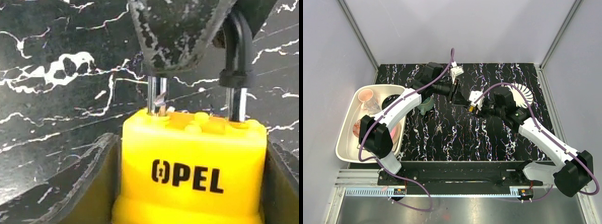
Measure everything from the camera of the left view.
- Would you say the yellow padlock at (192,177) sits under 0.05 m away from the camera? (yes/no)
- no
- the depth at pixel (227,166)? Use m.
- Depth: 0.11 m.
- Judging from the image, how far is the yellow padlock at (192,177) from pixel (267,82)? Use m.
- Around 0.30 m, point to point.
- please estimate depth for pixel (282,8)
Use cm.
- Pixel (282,8) sits about 41 cm away.
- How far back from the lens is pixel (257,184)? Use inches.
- Around 5 in.
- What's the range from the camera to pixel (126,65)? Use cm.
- I'd estimate 36 cm.
